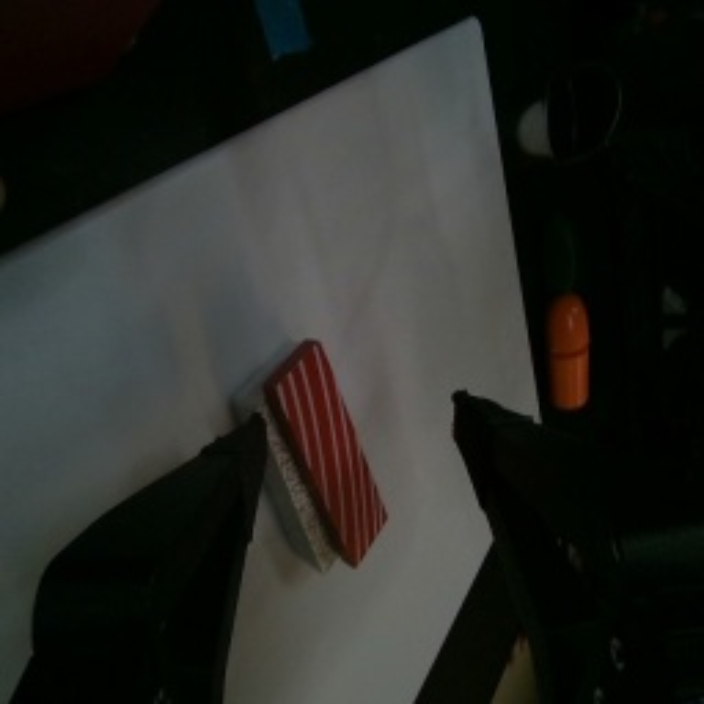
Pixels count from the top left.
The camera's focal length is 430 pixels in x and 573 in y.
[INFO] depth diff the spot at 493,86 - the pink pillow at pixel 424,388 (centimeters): Not in the image.
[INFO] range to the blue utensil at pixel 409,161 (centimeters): Not found.
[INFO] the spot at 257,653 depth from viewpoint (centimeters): 19.8
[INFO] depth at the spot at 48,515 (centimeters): 13.9
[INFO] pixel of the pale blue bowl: Not found.
